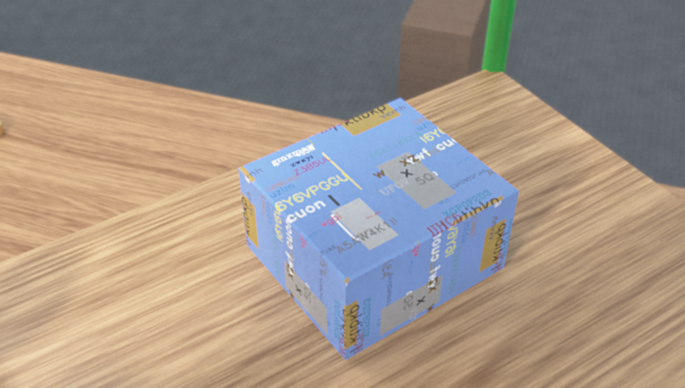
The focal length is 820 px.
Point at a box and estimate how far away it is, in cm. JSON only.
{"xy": [376, 222], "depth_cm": 23.8}
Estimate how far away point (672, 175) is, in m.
2.055
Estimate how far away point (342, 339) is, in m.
0.241
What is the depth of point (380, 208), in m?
0.243
